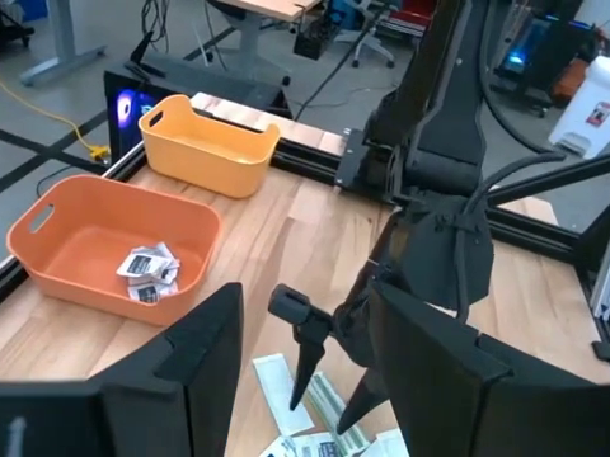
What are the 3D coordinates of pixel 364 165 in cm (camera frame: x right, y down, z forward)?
(9.8, -10.6, 70.7)

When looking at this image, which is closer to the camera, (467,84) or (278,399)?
(467,84)

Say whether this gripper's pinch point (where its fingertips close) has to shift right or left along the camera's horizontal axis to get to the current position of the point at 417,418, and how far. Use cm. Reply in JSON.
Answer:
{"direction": "right", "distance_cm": 2.1}

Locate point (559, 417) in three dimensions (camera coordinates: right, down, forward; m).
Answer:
(0.028, 0.021, 0.048)

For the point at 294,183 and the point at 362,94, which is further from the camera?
the point at 362,94

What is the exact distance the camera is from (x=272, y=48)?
3409mm

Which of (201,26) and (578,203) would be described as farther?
(201,26)

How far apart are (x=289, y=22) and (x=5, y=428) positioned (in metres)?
1.886

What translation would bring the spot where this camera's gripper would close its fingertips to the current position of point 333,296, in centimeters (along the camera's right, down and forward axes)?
(3.5, 6.9, 43.0)

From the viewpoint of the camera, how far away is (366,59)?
3.774 m

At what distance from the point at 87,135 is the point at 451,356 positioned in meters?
2.349

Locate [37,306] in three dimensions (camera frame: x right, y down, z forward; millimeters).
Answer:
(-293, 86, 425)

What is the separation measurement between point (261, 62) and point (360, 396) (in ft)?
10.314

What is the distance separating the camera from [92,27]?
2.952 meters

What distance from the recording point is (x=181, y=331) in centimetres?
7.3

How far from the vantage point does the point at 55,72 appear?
2380 mm

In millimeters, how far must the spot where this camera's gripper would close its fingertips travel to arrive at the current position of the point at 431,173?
260

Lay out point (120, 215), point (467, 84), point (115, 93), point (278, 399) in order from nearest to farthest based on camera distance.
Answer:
point (467, 84), point (278, 399), point (120, 215), point (115, 93)

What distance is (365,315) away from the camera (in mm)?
358

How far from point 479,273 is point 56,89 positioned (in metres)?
2.688

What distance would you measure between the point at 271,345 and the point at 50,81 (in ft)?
8.496

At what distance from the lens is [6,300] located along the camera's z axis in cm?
42.1

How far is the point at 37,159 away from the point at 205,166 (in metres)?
1.662

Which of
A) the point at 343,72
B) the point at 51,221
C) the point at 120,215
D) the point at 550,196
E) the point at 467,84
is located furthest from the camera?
the point at 343,72

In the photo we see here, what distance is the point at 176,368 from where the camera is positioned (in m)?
0.060

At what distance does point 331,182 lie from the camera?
0.722 metres

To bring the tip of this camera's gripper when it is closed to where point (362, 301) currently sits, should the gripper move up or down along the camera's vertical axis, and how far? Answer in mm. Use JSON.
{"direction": "down", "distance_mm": 43}
